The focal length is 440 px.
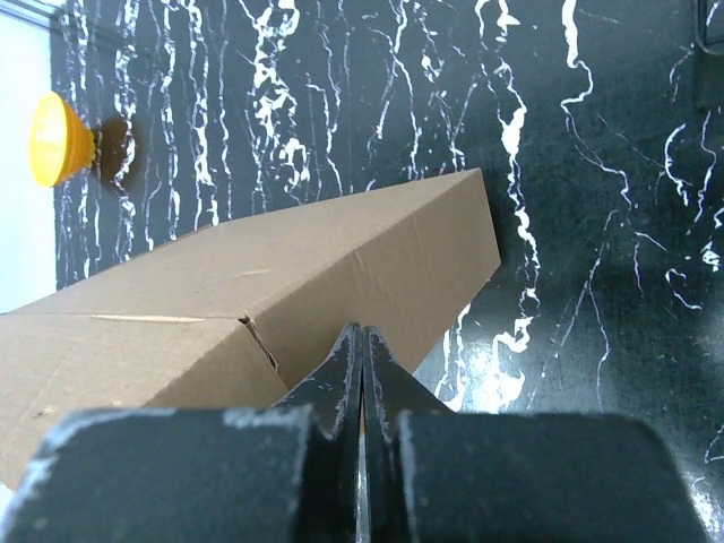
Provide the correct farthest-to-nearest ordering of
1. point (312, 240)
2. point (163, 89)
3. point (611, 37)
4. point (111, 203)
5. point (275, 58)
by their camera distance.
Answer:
1. point (111, 203)
2. point (163, 89)
3. point (275, 58)
4. point (611, 37)
5. point (312, 240)

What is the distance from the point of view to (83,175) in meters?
0.63

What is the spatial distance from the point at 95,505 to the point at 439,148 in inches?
11.64

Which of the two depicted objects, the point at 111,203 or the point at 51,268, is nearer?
the point at 111,203

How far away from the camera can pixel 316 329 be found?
139 millimetres

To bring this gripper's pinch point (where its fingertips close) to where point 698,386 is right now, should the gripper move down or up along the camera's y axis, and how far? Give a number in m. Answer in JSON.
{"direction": "down", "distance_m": 0.035}

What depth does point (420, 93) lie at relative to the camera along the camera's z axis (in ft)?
1.01

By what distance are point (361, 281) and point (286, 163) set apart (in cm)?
25.6

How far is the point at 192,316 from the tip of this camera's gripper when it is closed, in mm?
54

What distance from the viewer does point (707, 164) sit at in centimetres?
21.4

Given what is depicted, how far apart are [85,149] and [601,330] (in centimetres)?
64.2

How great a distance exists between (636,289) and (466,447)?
24.3 cm

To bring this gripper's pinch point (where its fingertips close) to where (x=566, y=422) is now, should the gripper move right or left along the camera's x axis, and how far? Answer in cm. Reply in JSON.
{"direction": "right", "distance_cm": 1.7}

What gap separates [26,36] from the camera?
0.69 m

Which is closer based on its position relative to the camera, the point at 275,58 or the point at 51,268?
the point at 275,58

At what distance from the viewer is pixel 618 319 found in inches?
9.36

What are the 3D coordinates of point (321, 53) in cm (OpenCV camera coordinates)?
(-3.6, -18.2, 35.9)

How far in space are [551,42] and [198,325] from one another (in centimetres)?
25.3

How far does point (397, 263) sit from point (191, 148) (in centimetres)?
37.3

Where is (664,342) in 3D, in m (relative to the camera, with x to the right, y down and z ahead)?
(0.153, 0.034, 0.226)

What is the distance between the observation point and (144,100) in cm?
52.5

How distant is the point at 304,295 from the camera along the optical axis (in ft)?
0.44

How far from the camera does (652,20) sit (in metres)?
0.23

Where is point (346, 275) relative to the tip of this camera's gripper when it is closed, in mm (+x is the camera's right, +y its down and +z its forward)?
(-5, -20, 3)

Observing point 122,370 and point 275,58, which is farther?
point 275,58

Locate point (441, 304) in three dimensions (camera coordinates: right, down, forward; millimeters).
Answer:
(36, 14, 211)

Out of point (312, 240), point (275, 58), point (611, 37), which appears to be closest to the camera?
point (312, 240)
